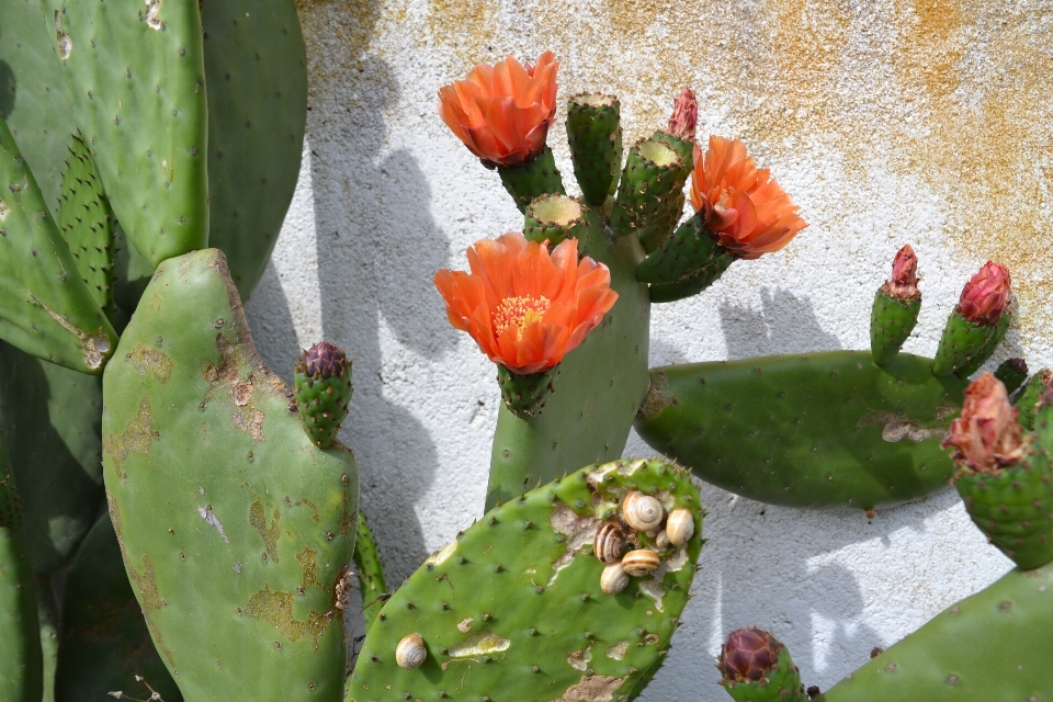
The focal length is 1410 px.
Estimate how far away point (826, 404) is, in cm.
89.1
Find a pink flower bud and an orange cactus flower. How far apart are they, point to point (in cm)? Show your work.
Pink flower bud: pixel (986, 428), depth ≈ 61.8 cm
Orange cactus flower: pixel (525, 299), depth ≈ 72.5 cm
Difference in the image plane ≈ 21.1 cm
Depth difference = 72.5 - 61.8 = 10.7 cm
Total distance = √(difference in the image plane² + depth difference²) = √(21.1² + 10.7²) = 23.7 cm
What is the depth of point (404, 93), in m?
1.024
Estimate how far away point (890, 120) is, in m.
0.925
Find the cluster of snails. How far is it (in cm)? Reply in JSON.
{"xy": [640, 556], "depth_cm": 67.4}
